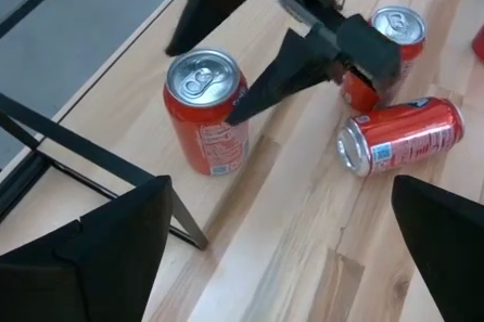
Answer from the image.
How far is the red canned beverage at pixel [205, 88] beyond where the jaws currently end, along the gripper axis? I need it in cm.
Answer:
16.6 cm along the approach axis.
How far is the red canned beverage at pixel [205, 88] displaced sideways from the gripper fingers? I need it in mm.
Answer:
Roughly 45 mm to the left for the red canned beverage at pixel [205, 88].
